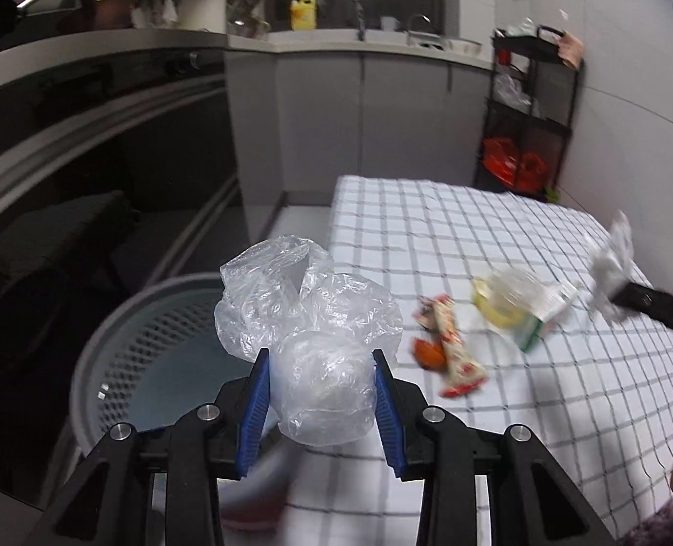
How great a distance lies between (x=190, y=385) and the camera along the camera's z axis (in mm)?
354

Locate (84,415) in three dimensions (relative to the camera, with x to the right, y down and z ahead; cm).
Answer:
(-24.1, 13.6, 18.4)

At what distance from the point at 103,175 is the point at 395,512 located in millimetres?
507

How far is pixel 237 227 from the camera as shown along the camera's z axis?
857mm

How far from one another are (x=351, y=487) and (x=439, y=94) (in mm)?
1306

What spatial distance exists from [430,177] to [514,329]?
3.694 ft

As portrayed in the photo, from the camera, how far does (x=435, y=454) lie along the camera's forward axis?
0.064 meters

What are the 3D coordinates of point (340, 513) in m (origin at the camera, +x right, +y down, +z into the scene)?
(0.005, 0.174, 0.166)

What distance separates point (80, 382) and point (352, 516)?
286mm

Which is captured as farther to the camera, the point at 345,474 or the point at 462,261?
the point at 462,261

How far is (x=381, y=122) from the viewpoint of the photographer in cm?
114.3

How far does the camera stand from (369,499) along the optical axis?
0.572 feet

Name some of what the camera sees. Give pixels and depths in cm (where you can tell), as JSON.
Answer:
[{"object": "crumpled clear plastic bag", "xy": [306, 307]}, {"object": "snack wrapper", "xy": [452, 345], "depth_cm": 24.5}, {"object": "grey perforated bin", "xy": [135, 345], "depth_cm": 30.8}]

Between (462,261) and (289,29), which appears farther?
(289,29)

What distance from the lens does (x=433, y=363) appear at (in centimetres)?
26.1

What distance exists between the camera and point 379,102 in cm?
108.4

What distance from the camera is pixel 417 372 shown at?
267 mm
